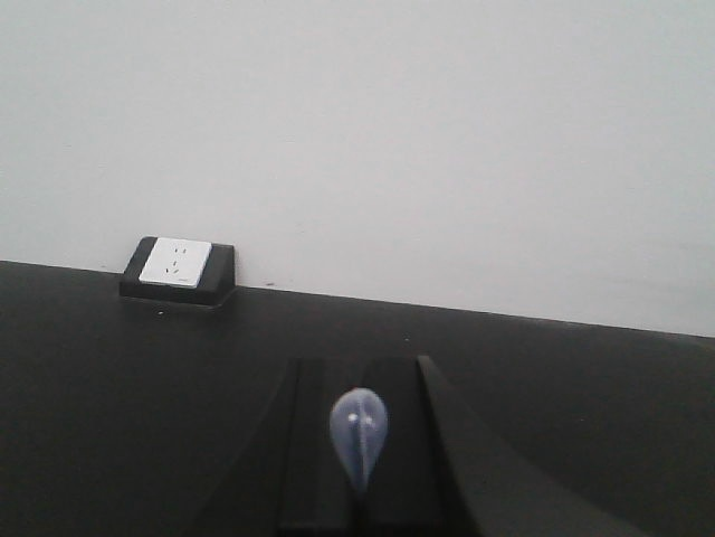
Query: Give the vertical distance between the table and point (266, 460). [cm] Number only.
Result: 27.3
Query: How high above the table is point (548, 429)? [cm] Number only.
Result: 0.0
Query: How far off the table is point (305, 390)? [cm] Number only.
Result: 27.3
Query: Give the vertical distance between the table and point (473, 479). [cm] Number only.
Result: 28.0
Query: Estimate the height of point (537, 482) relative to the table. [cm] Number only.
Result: 28.0
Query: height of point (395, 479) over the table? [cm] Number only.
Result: 27.3
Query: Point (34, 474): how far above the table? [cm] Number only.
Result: 0.0
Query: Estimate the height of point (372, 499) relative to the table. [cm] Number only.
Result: 27.2
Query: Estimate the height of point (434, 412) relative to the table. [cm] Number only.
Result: 27.6
